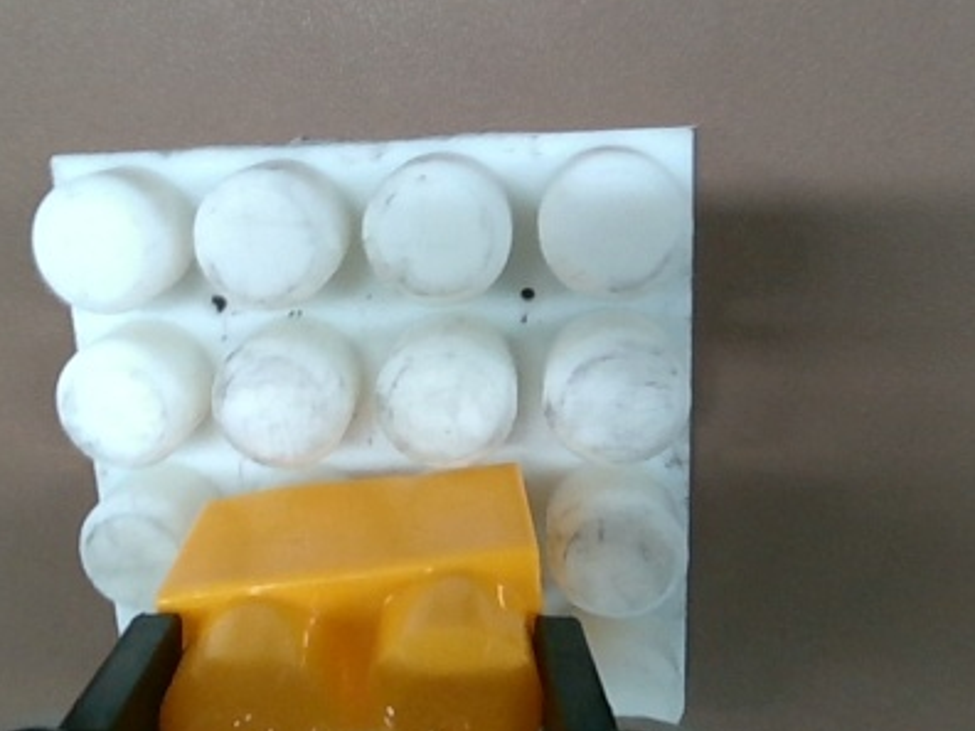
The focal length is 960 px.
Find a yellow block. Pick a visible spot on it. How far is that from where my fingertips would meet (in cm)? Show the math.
Where the fingertips would meet: at (356, 664), depth ≈ 16.4 cm
Yellow block: at (345, 606), depth ≈ 15.5 cm
Forward = object depth − fingertip depth = 15.5 − 16.4 = -0.9 cm
Right of the fingertips ≈ -0.1 cm
Down from the fingertips ≈ -1.3 cm
Distance = √(forward² + right² + down²) = √((-0.9)² + (-0.1)² + (-1.3)²) = 1.6 cm
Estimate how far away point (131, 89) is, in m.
0.20
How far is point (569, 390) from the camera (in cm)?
18.0
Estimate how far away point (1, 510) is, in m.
0.22
